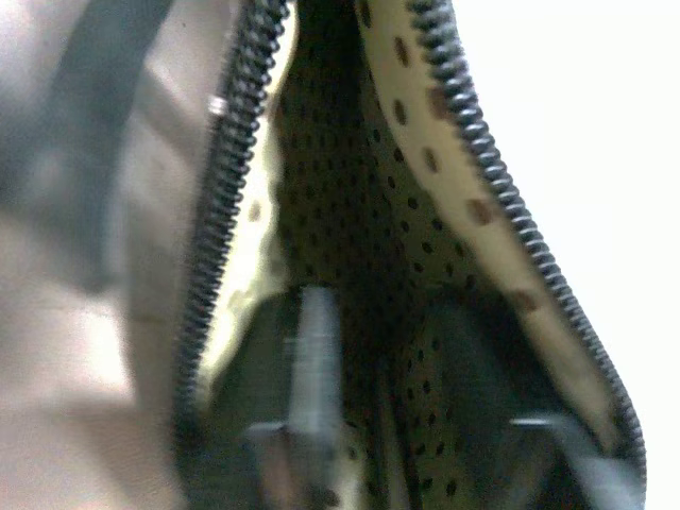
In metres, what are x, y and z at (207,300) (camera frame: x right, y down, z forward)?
(-0.019, 0.007, 0.063)

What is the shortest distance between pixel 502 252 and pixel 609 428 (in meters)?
0.029

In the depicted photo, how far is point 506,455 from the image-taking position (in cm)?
5.8

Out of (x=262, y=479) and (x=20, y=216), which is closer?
(x=262, y=479)

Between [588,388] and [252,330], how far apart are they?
0.167ft

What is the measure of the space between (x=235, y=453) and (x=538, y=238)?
0.051 metres

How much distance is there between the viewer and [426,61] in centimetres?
5.6

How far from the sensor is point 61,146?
78 millimetres

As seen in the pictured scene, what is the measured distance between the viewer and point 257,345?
0.064 m

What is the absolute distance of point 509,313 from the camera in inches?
2.65

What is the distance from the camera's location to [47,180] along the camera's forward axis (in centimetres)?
7.7

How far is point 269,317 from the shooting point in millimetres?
70

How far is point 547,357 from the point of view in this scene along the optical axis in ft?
0.209

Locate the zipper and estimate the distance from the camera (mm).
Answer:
[218,214], 59 mm

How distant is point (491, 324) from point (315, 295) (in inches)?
1.19

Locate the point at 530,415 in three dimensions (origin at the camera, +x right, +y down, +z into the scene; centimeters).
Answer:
(2.6, 2.1, 5.5)
